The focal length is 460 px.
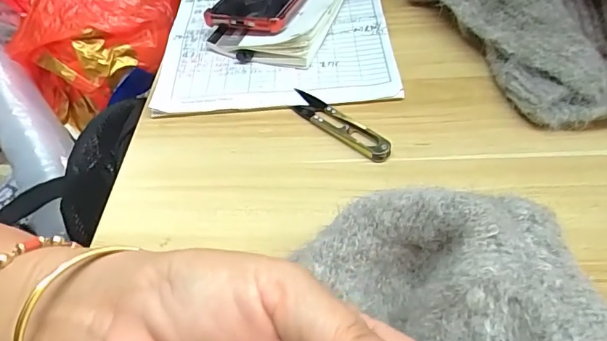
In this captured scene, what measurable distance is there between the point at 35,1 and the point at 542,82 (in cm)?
53.8

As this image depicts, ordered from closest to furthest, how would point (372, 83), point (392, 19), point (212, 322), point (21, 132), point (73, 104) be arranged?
point (212, 322) → point (372, 83) → point (392, 19) → point (21, 132) → point (73, 104)

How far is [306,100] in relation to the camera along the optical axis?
1.234 feet

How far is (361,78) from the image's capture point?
1.269 feet

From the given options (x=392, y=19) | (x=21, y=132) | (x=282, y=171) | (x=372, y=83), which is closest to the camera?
(x=282, y=171)

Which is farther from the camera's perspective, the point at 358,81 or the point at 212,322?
the point at 358,81

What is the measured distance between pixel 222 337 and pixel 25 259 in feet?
0.389

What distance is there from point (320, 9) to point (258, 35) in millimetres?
63

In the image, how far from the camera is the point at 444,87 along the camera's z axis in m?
0.383

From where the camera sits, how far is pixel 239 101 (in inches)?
14.72

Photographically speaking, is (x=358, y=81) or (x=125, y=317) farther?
(x=358, y=81)

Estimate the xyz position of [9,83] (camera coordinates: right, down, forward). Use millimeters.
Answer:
(-362, -107, 566)

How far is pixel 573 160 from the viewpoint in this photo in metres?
0.324

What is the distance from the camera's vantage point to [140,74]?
22.23 inches

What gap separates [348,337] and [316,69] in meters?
0.305

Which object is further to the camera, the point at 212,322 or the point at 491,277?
the point at 491,277

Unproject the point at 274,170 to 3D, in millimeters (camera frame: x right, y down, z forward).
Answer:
(-21, 0, 332)

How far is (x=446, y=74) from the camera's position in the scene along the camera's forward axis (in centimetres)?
39.5

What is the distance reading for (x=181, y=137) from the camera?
0.360 meters

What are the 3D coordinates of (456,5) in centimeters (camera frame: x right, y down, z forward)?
(13.5, -14.6, 40.7)

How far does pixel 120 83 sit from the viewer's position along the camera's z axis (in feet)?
1.826

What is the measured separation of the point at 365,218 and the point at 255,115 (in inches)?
6.92

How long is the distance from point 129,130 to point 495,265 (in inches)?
12.49
